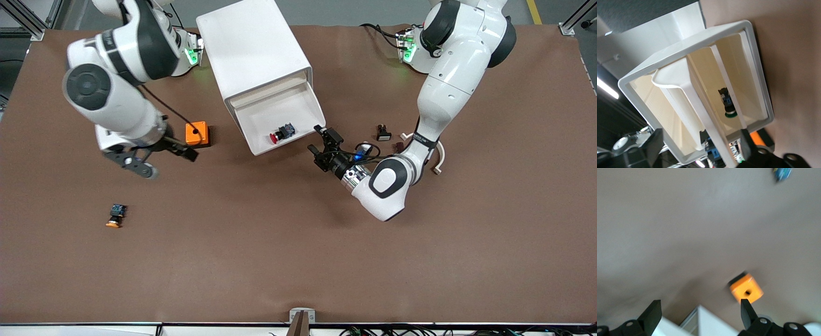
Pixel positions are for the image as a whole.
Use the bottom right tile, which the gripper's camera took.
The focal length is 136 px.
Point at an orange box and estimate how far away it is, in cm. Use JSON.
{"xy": [746, 288], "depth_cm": 43.2}
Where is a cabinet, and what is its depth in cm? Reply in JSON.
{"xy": [712, 325], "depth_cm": 43.8}
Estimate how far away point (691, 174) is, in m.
0.400
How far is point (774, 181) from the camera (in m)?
0.422
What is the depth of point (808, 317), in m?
0.553
